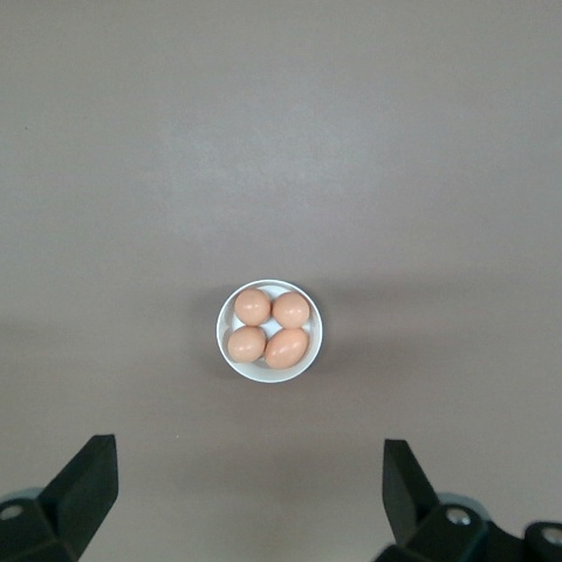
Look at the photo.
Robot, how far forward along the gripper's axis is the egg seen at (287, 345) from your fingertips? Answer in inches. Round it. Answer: Something like 13 inches.
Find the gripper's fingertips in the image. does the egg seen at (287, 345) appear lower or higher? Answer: The egg seen at (287, 345) is higher in the image.
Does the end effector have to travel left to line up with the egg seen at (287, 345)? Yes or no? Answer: No
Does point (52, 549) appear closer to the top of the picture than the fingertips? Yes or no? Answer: No.
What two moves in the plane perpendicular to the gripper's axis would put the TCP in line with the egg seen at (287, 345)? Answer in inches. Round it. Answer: It's 1 inch right and 2 inches down in the gripper's frame.
